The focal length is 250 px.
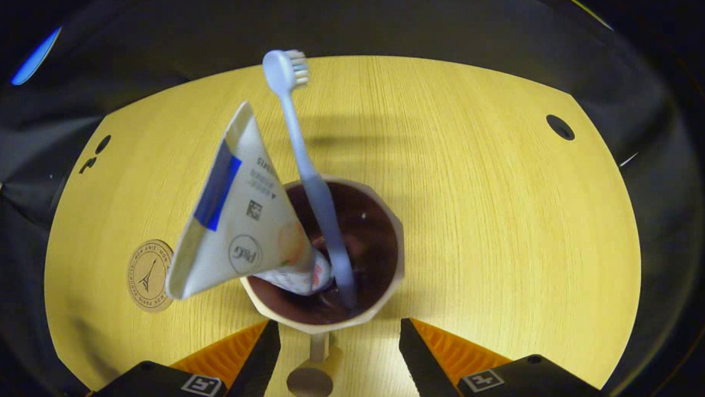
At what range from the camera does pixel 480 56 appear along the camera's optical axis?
0.286 m

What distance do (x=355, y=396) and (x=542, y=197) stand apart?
0.292 meters

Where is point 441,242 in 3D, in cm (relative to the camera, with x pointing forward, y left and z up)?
(20.2, -7.9, -4.2)

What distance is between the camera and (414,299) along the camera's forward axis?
0.181 metres

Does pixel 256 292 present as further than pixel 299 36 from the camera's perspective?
No

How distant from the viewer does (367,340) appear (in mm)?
167

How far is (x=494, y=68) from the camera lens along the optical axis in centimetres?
30.6

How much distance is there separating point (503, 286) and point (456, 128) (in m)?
0.196

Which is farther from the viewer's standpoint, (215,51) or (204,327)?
(215,51)

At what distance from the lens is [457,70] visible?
31.2 cm

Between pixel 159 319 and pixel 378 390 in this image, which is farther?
pixel 159 319

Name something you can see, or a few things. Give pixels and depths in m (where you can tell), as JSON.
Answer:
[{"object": "white toothpaste tube", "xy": [234, 226]}, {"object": "coaster", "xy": [150, 275], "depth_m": 0.192}, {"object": "pale toothbrush", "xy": [318, 193]}, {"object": "beige cup", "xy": [379, 295]}]

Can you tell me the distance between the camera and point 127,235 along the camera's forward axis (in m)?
0.213

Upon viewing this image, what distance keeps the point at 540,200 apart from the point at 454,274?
0.144m

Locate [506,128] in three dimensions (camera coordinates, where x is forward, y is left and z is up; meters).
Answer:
(0.259, -0.197, 0.104)

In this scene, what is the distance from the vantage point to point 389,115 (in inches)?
10.56

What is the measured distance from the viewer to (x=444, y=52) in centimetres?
29.6

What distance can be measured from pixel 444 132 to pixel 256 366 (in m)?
0.286
